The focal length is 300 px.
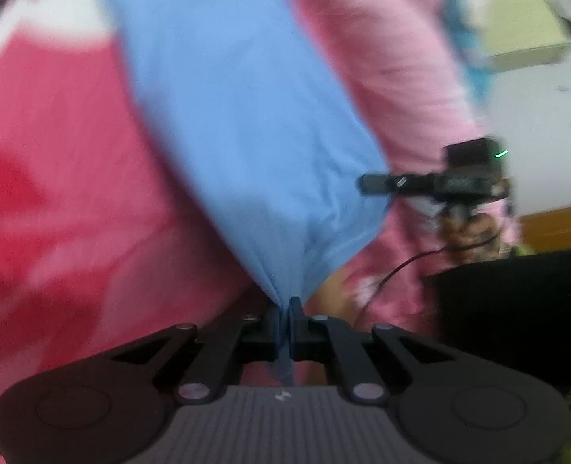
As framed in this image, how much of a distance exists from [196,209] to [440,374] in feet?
0.471

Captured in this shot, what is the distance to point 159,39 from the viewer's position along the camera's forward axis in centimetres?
13.9

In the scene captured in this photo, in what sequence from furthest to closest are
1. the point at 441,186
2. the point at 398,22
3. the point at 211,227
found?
the point at 398,22
the point at 441,186
the point at 211,227

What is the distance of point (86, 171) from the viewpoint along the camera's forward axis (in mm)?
110

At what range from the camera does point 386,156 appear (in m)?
0.457

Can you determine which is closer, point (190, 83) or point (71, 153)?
point (71, 153)

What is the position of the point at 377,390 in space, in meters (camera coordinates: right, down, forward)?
(0.021, 0.035, 0.057)

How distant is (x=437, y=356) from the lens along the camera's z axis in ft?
0.236

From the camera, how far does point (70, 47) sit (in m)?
0.098

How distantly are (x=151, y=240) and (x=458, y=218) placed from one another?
0.921 feet

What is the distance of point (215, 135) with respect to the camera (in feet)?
0.533

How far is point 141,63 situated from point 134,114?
0.032 metres

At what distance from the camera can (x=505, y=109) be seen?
4.934 ft

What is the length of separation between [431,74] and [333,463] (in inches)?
19.74

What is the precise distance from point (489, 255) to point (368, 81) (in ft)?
1.028

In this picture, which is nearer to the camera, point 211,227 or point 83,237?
point 83,237

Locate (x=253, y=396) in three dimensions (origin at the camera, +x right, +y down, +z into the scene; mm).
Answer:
(-7, 36, 57)

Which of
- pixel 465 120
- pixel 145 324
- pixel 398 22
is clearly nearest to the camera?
pixel 145 324

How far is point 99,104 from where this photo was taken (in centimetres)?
11.6

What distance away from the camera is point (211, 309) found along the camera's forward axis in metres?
0.162

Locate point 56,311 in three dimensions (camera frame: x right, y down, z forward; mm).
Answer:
(-97, 34, 94)

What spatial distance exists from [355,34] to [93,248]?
44.7 cm

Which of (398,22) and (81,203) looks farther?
(398,22)
